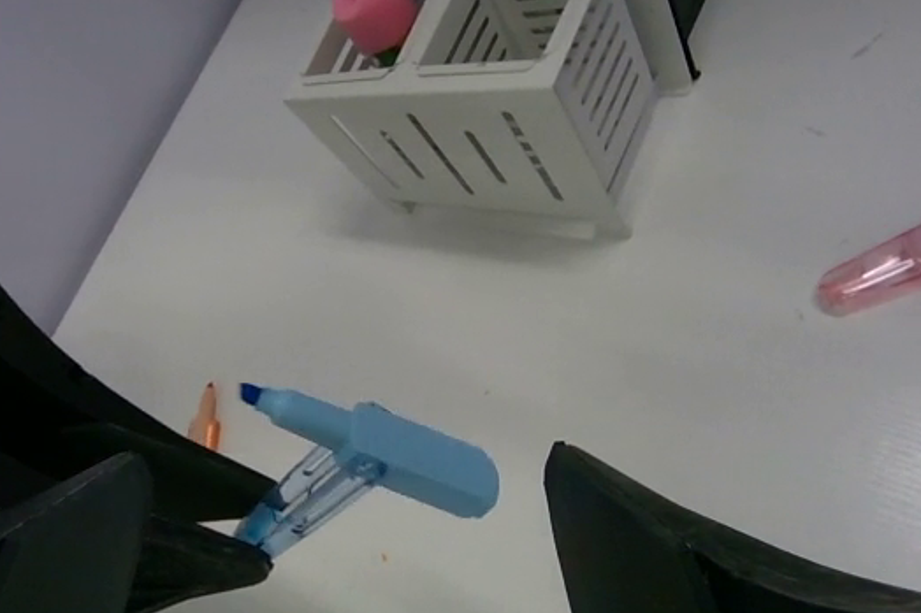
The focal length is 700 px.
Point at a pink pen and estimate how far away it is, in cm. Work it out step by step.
Location: (888, 271)
Opposite edges: (868, 252), (891, 297)
Span in pixels = √((891 − 868)² + (297 − 252)²) = 51 px
Real span ≈ 2.4 cm
Depth = focal length × real span ÷ span in pixels = 700 × 2.4 ÷ 51 = 32.9 cm
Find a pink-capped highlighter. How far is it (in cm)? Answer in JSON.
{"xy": [373, 0], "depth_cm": 38.2}
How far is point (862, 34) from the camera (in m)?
0.37
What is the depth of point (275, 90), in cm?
69.1
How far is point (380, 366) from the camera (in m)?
0.48
